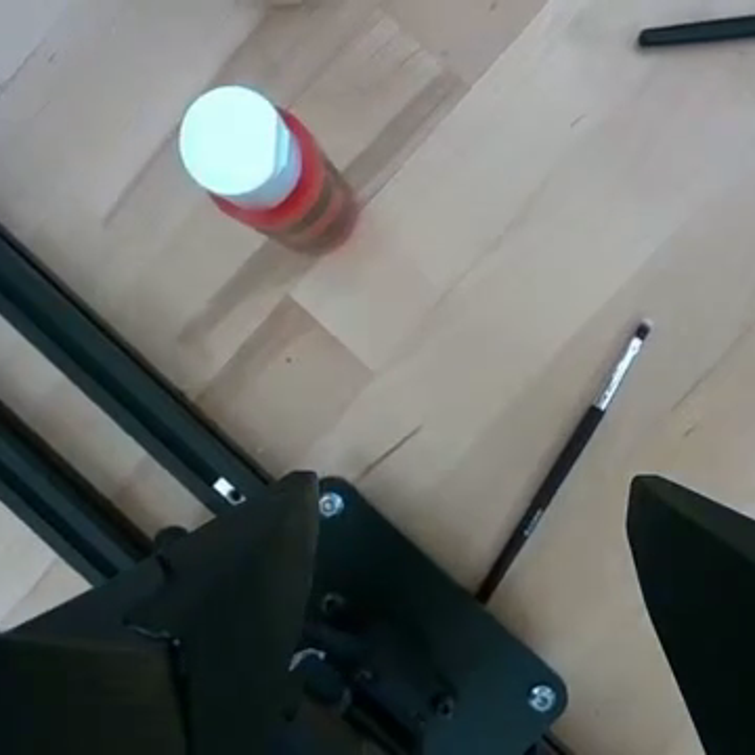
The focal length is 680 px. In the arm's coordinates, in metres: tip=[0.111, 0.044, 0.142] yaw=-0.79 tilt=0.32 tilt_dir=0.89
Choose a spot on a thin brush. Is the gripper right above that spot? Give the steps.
Thin brush: pixel (573, 454)
Spot straight below the gripper: (451, 419)
Error right in the image ≈ 0.047 m
Error up in the image ≈ -0.014 m
Image right, in the arm's axes = (cos(yaw), sin(yaw)) = (cos(-0.79), sin(-0.79)) = (0.704, -0.710)
Image up, in the arm's axes = (-sin(yaw), cos(yaw)) = (0.710, 0.704)
Move = error right × image right + error up × image up = 0.047 × (0.704, -0.710) + (-0.014) × (0.710, 0.704) = (0.023, -0.043) m
Goal = tip + move = (0.111, 0.044) + (0.023, -0.043) = (0.134, 0.001) m
Distance to move = √(0.023² + (-0.043)²) = 0.049 m
Lined up (within 0.02 m)? 0.049 ≥ 0.02, so no
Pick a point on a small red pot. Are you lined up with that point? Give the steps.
Small red pot: pixel (242, 154)
Spot straight below the gripper: (451, 419)
Error right in the image ≈ -0.053 m
Error up in the image ≈ 0.074 m
Image right, in the arm's axes = (cos(yaw), sin(yaw)) = (cos(-0.79), sin(-0.79)) = (0.704, -0.710)
Image up, in the arm's axes = (-sin(yaw), cos(yaw)) = (0.710, 0.704)
Move = error right × image right + error up × image up = -0.053 × (0.704, -0.710) + 0.074 × (0.710, 0.704) = (0.015, 0.090) m
Goal = tip + move = (0.111, 0.044) + (0.015, 0.090) = (0.126, 0.134) m
Distance to move = √(0.015² + 0.090²) = 0.091 m
Lined up (within 0.02 m)? 0.091 ≥ 0.02, so no
